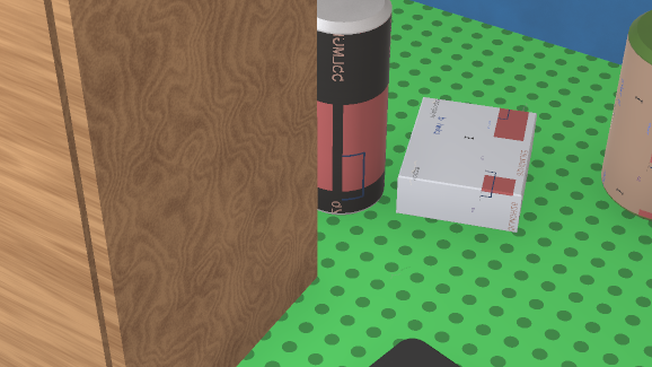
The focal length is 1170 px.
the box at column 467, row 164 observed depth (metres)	0.690
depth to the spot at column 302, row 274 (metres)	0.640
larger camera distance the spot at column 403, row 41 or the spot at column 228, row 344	spot at column 403, row 41
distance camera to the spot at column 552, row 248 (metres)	0.677
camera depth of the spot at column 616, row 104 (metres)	0.680
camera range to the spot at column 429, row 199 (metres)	0.687
